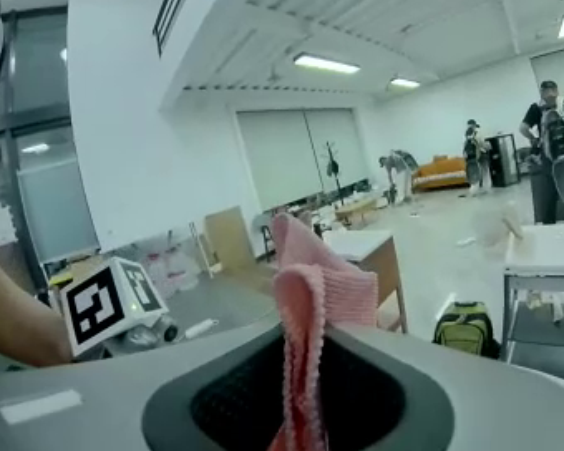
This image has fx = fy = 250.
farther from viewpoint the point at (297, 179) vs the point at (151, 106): the point at (297, 179)
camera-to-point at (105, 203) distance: 2.75 m
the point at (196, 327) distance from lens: 2.01 m
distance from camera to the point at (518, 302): 0.91 m
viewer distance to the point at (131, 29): 2.61 m
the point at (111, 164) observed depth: 2.78 m
